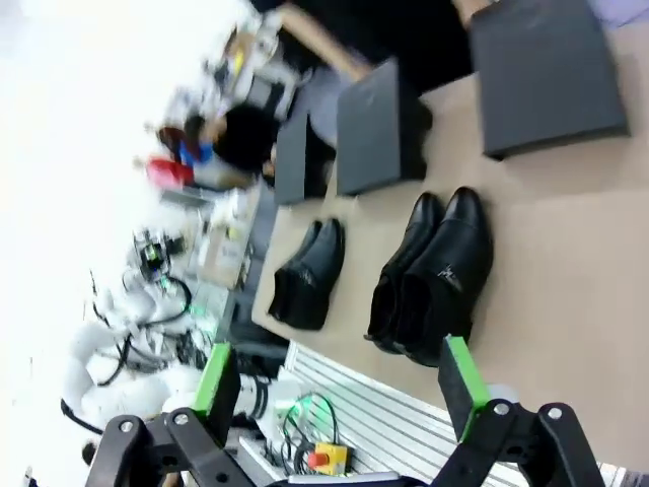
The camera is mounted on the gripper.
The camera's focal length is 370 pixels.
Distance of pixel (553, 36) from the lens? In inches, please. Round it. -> The depth is 14 inches.
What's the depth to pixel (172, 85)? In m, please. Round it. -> 4.82 meters from the camera.
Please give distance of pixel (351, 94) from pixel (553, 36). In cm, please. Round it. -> Around 49 centimeters.
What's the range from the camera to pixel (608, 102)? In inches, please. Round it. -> Around 12 inches.
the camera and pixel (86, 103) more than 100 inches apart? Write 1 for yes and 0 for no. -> 1
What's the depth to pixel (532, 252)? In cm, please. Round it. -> 44 centimeters or so.
